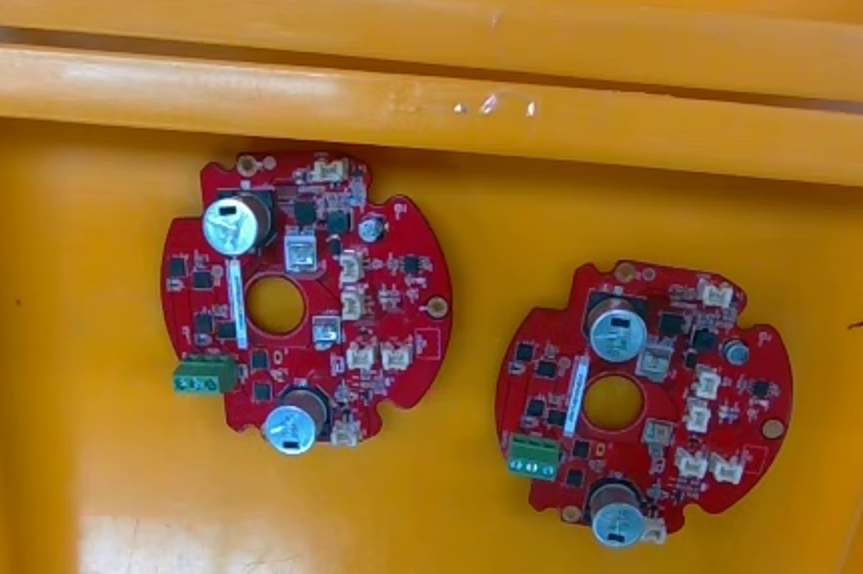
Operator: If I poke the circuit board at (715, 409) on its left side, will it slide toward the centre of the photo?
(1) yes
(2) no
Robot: 2
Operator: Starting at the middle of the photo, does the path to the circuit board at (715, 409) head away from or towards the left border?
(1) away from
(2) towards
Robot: 1
